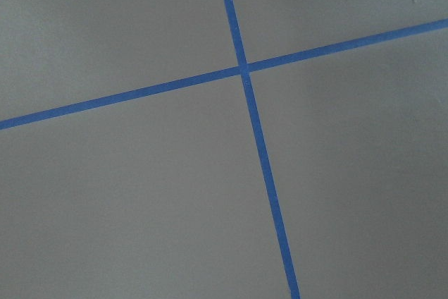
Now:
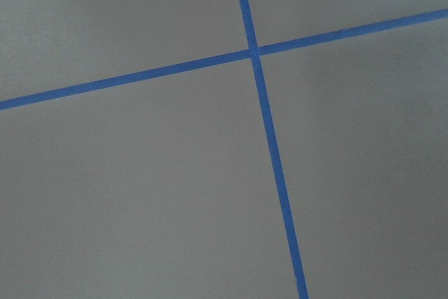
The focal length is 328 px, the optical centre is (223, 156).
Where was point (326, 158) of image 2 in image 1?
[316, 170]
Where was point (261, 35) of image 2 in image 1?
[250, 52]
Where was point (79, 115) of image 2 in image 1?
[74, 133]
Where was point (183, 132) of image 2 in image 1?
[176, 148]
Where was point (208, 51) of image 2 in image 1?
[199, 69]
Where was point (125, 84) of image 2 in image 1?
[118, 102]
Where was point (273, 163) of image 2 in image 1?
[265, 176]
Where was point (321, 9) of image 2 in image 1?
[308, 26]
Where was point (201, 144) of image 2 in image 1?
[194, 159]
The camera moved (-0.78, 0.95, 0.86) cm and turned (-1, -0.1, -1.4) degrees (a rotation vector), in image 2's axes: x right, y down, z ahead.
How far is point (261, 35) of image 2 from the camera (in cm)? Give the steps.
Match in image 1: (250, 52)
Lens distortion: small
Corrected for the turn = (250, 52) rotated by (1, 0.1, 1.4) degrees = (253, 46)
Parallax in y = 46 − 35 = 11 px
Pixels from centre = 46 − 156 = -110 px
Depth = (focal length × move down − pixels from centre × move ahead) / parallax = (328 × 0.95 − (-110) × 0.86) / 11 = (311.6 − (-94.6)) / 11 = 406.2 / 11 = 36.9 cm
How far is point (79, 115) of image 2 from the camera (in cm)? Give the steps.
Match in image 1: (74, 133)
Lens distortion: small
Corrected for the turn = (74, 133) rotated by (1, 0.1, 1.4) degrees = (75, 124)
Parallax in y = 124 − 115 = 9 px, too small to triangulate
Depth ≈ 36.8 cm
